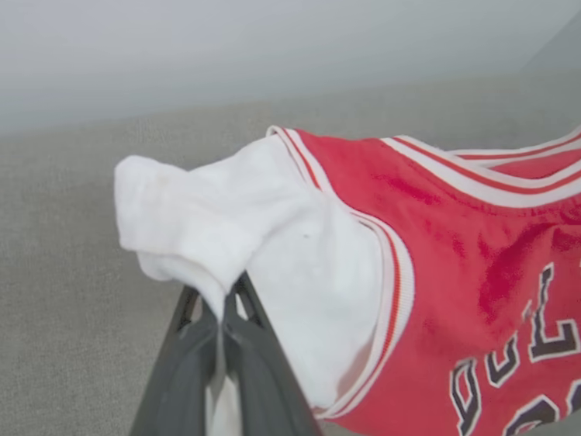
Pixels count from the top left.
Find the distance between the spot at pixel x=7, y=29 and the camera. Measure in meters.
approximately 0.324 meters

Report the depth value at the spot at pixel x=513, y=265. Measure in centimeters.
approximately 22.8 centimeters

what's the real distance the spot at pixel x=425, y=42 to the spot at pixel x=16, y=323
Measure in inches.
approximately 23.9 inches

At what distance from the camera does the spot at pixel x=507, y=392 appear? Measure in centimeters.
approximately 24.3 centimeters

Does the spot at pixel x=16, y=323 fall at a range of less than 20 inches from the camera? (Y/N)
Y

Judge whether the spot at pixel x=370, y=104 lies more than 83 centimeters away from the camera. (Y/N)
N

